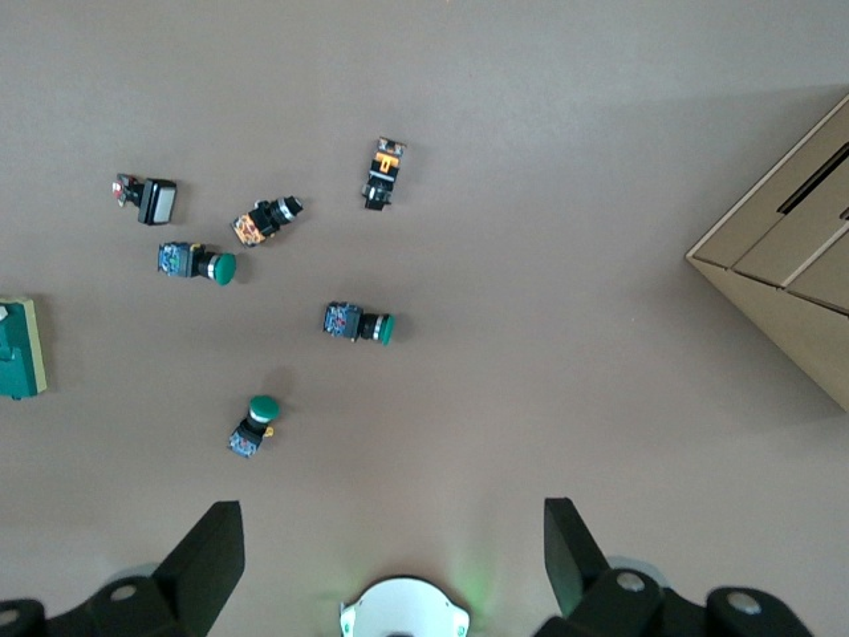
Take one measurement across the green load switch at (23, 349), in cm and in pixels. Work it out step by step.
Physical span ~ 12.4 cm
Endpoints: (23, 297), (23, 397)
Span in pixels = 397 - 297 = 100 px
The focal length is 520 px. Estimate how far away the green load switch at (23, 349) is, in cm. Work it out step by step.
Distance from the camera = focal length * physical span / span in pixels = 520 * 12.4 / 100 = 64.5 cm
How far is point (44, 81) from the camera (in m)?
0.55
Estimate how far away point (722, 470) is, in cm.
67.4
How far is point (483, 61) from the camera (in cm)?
53.6
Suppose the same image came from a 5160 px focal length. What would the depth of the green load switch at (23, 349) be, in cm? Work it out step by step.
Distance from the camera = focal length * physical span / span in pixels = 5160 * 12.4 / 100 = 639.8 cm
